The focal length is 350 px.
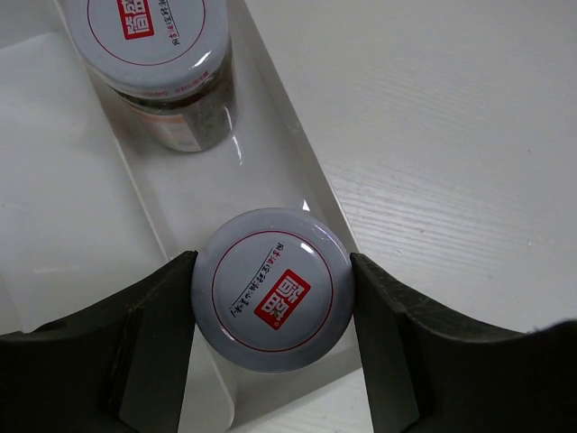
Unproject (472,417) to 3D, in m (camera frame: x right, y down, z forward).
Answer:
(0.029, 0.031, 0.056)

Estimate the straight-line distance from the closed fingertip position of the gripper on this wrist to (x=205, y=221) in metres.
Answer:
0.09

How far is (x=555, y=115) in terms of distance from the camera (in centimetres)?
25.5

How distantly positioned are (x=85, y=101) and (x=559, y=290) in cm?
34.1

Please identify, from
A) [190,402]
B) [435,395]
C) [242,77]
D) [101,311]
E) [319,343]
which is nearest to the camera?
[435,395]

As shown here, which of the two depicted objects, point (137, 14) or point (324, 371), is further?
point (324, 371)

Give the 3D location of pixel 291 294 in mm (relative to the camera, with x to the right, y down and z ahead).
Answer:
(0, 25, 122)

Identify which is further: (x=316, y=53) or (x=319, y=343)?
(x=316, y=53)

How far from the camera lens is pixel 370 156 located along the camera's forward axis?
23.9cm

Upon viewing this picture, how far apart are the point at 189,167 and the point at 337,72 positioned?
0.12m

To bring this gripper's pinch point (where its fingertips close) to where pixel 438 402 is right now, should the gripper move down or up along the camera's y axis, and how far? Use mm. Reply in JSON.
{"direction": "down", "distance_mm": 17}

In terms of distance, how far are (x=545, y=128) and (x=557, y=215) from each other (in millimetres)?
63

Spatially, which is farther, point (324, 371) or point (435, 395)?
point (324, 371)

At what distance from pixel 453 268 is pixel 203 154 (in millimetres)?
183

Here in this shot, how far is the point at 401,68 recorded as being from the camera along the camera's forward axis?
0.811 ft

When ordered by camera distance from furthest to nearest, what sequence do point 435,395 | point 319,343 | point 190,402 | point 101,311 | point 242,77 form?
point 242,77, point 190,402, point 319,343, point 101,311, point 435,395

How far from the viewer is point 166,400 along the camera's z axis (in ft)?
0.34

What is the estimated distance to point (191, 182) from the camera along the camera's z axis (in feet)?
0.73

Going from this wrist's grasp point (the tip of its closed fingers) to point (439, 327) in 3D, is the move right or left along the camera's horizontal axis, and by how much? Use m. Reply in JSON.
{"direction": "right", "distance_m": 0.036}

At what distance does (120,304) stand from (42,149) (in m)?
0.18

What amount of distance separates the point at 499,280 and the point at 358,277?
0.16 meters

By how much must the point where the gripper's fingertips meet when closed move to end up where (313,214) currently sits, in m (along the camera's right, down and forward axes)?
(0.020, -0.021, 0.077)

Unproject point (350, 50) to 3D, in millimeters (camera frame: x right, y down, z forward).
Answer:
(41, -119, 245)

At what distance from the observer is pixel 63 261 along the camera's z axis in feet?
0.69

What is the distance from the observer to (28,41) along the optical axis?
22.0cm

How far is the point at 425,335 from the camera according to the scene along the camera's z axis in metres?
0.07

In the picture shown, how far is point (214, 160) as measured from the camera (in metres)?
0.23
